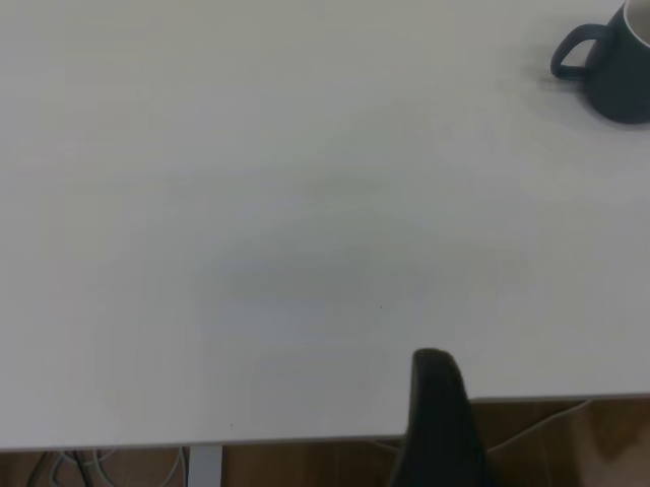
Compute the norm of the vector from the point at column 590, row 214 to the point at column 554, row 240. Answer in cm. Answer in a sentence. The distance of the point at column 590, row 214 from the point at column 554, row 240 is about 4.2 centimetres.
What's the depth to the point at column 554, row 240 (cm)? Answer in a sentence. The depth of the point at column 554, row 240 is 51.3 centimetres.
What's the camera depth reading for the point at column 43, row 362 (cm)? Answer in a sentence. The depth at the point at column 43, row 362 is 46.1 centimetres.
